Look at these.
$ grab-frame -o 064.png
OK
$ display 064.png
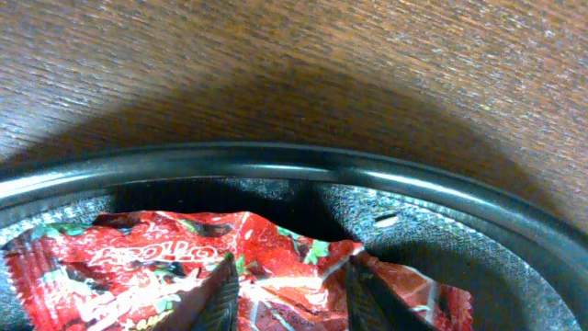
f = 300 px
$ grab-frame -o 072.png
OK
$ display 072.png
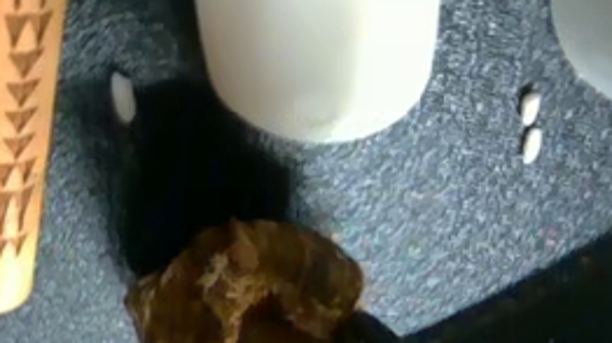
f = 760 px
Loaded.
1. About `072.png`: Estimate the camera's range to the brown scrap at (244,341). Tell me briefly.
Estimated at 9 cm.
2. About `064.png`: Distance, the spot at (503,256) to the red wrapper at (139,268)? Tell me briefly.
~12 cm
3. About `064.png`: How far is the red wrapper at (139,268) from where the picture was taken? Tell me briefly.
9 cm or so.
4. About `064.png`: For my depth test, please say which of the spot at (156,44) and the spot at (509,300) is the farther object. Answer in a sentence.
I'd go with the spot at (509,300).
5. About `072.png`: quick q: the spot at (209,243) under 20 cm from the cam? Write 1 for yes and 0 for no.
1
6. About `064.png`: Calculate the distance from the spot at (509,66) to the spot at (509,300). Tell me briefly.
Just about 9 cm.
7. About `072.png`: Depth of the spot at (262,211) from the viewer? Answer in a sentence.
It's about 10 cm away.
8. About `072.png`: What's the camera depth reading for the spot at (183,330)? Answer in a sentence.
It's roughly 9 cm from the lens.
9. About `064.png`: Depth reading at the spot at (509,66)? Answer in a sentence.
The depth is 9 cm.
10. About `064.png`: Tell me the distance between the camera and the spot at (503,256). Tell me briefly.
Maybe 10 cm.
